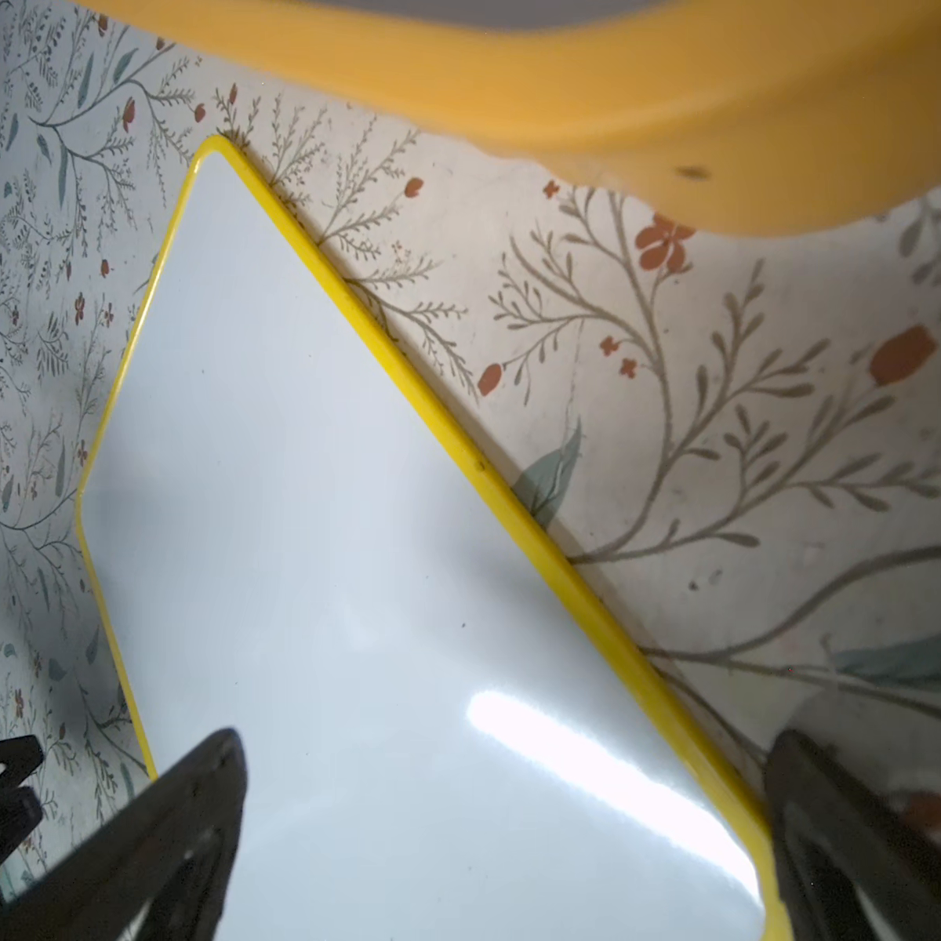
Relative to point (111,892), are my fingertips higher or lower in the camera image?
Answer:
In the camera image, the fingertips appear higher than point (111,892).
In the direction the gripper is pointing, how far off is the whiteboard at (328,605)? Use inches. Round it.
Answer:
Roughly 3 in ahead of the tips.
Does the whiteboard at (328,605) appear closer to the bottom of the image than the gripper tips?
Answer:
No.
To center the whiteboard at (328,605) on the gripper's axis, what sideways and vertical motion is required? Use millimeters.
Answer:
It's 60 mm left and 26 mm down in the gripper's frame.
